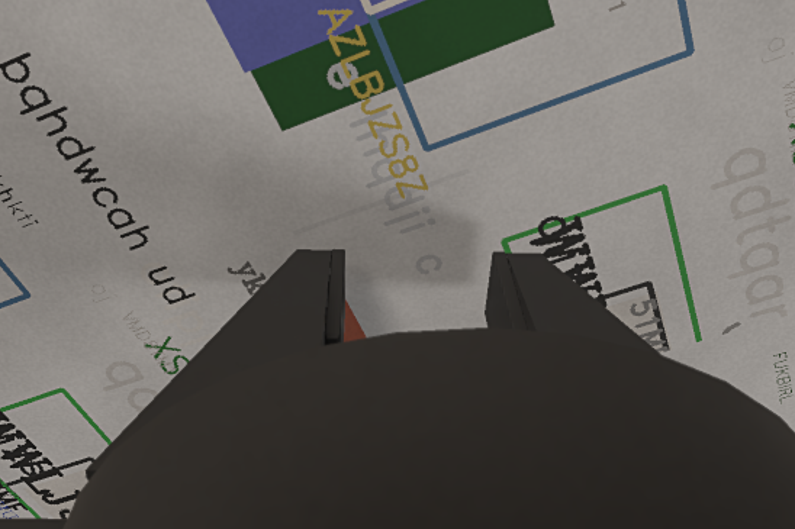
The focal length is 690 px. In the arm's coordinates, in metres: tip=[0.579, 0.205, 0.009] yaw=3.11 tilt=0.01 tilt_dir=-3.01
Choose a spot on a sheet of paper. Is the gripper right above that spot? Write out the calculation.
Sheet of paper: at (379, 96)
Where the gripper would land: (414, 260)
Error right in the picture ~ -0.007 m
Error up in the picture ~ 0.035 m
Picture right, in the arm's axes = (cos(yaw), sin(yaw)) = (cos(3.11), sin(3.11)) = (-1.000, 0.032)
Picture up, in the arm's axes = (-sin(yaw), cos(yaw)) = (-0.032, -1.000)
Move = error right * picture right + error up * picture up = -0.007 * (-1.000, 0.032) + 0.035 * (-0.032, -1.000) = (0.006, -0.035) m
New position = tip + move = (0.579, 0.205) + (0.006, -0.035) = (0.585, 0.170) m
Distance to move = sqrt(0.006**2 + (-0.035)**2) = 0.036 m
Lined up (within 0.02 m)? 0.036 >= 0.02, so no
